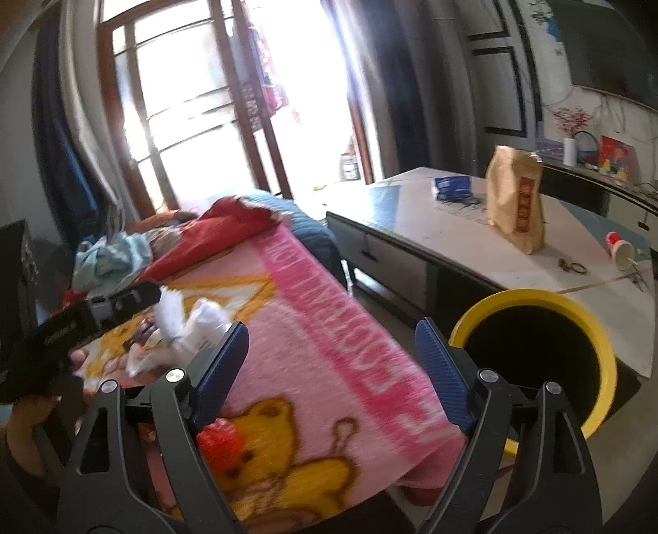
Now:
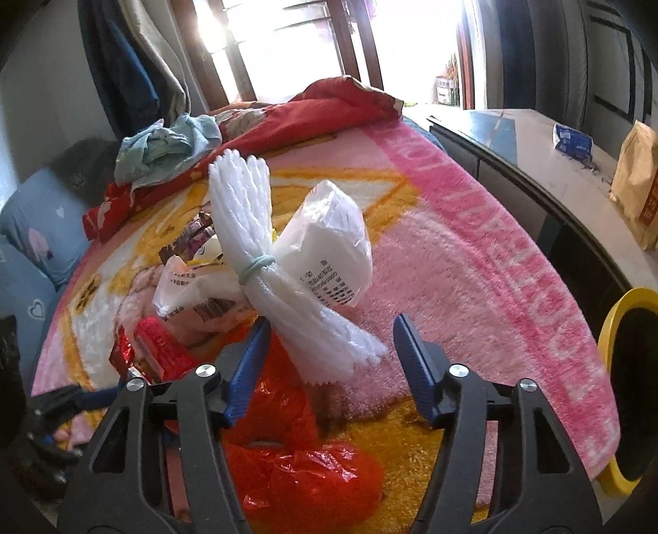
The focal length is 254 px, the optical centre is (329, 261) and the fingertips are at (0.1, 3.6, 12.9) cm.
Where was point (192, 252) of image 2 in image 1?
[143, 341]
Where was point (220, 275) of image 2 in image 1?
[161, 351]
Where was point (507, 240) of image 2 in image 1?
[329, 305]
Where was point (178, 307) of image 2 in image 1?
[140, 371]
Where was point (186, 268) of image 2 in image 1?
[142, 350]
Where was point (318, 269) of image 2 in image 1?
[202, 341]
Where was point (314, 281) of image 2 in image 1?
[202, 346]
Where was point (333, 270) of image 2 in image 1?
[210, 340]
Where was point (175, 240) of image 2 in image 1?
[131, 337]
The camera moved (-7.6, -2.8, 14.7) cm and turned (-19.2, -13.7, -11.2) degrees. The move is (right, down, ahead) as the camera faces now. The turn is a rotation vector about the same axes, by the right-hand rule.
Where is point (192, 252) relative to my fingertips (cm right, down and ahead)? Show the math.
Match in image 1: (143, 341)
Lens distortion: too large to triangulate
Depth ≈ 22.4 cm
Right of the camera ≈ -13.5 cm
Down from the camera ≈ -0.9 cm
Offset = (right, down, depth) − fingertips = (-13.5, -0.9, 22.4) − (0.1, 3.6, 12.9) = (-13.6, -4.5, 9.5) cm
Between the fingers? no
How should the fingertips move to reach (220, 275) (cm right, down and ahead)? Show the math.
Match in image 1: (161, 351)
Lens distortion: too large to triangulate
Depth ≈ 16.4 cm
Right of the camera ≈ -7.5 cm
Down from the camera ≈ 0.9 cm
Offset = (right, down, depth) − fingertips = (-7.5, 0.9, 16.4) − (0.1, 3.6, 12.9) = (-7.6, -2.7, 3.5) cm
Between the fingers? no
